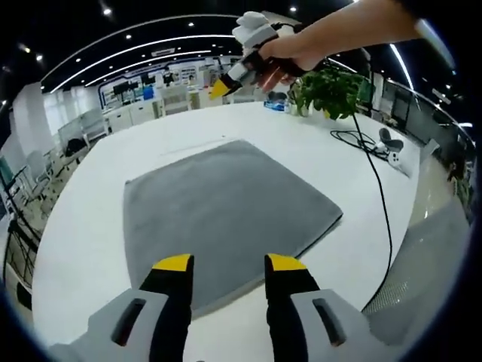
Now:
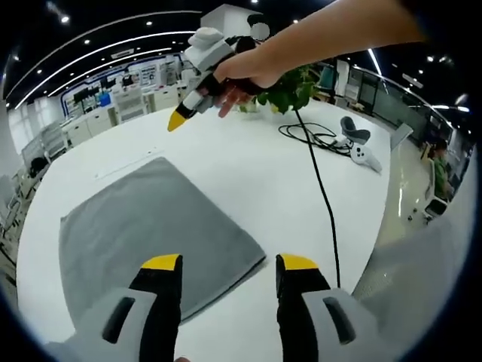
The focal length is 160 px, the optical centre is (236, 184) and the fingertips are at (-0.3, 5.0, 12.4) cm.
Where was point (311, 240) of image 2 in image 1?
[366, 212]
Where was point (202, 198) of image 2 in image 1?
[285, 171]
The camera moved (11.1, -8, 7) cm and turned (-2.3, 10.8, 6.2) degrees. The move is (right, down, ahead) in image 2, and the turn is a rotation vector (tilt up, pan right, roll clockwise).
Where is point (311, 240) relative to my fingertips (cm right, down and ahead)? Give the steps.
In image 1: (366, 212)
Lens distortion: too large to triangulate
Depth ≈ 23.8 cm
Right of the camera ≈ 12.7 cm
Down from the camera ≈ 9.5 cm
From the fingertips = (right, down, depth) - fingertips = (12.7, 9.5, 23.8) - (-0.3, 5.0, 12.4) = (13.0, 4.5, 11.4) cm
Between the fingers? no
